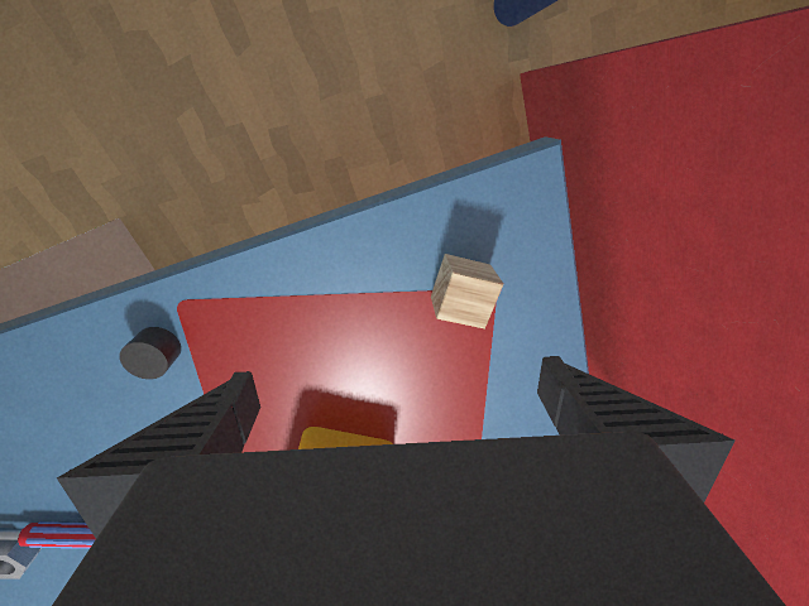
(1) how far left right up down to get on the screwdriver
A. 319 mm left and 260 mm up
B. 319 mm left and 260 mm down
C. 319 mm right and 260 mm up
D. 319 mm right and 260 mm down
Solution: B
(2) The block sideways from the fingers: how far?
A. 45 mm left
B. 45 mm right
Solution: B
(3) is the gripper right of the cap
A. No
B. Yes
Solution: B
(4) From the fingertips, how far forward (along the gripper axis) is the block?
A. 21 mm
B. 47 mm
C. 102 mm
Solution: C
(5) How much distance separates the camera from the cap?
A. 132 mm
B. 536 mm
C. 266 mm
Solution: C
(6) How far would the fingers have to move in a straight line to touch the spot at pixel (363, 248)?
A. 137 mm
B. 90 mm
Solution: A
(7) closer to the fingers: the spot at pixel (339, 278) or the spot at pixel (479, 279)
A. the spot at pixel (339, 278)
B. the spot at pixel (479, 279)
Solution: B
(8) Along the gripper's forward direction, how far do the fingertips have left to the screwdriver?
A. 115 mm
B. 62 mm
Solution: A
